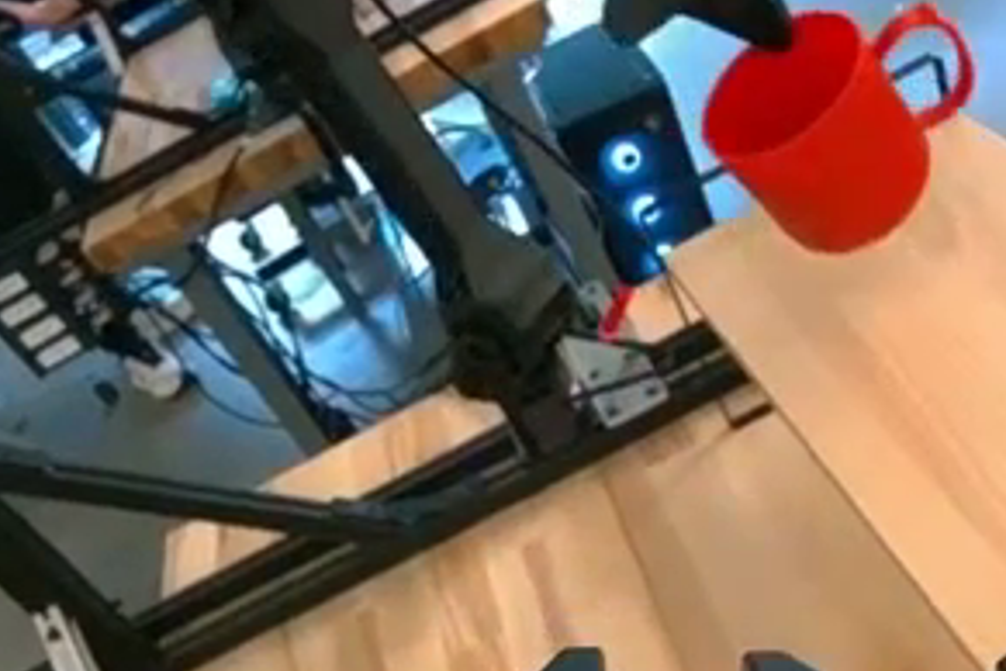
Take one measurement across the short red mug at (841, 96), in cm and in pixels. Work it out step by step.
Real size ≈ 9.5 cm
Edge pixels: (793, 44), (924, 186)
Size in pixels = √((924 - 793)² + (186 - 44)²) = 193 px
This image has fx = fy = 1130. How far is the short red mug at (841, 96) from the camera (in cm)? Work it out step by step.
Distance = focal length · real size / size in pixels = 1130 · 9.5 / 193 = 55.6 cm
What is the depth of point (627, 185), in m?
2.29
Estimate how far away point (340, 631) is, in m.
0.81
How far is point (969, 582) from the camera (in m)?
0.44
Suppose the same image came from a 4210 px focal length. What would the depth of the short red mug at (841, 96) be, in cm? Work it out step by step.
Distance = focal length · real size / size in pixels = 4210 · 9.5 / 193 = 207.2 cm
